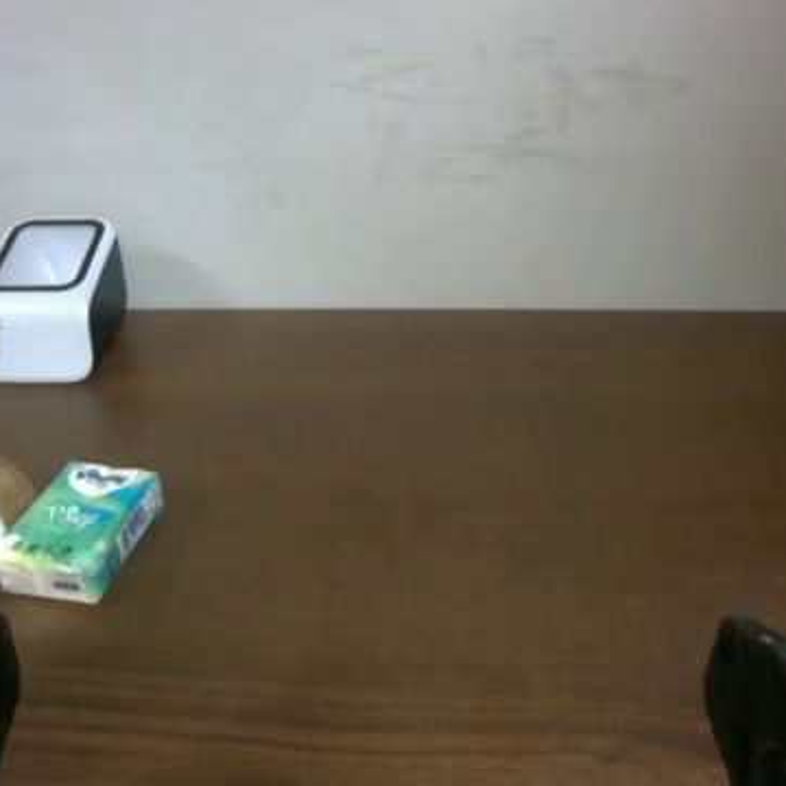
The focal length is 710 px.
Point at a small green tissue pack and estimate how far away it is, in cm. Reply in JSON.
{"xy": [66, 546], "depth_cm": 32.1}
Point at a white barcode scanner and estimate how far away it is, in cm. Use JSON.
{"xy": [46, 306], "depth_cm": 49.3}
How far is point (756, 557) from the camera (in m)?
0.350
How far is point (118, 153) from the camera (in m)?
0.574
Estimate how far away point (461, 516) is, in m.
0.381
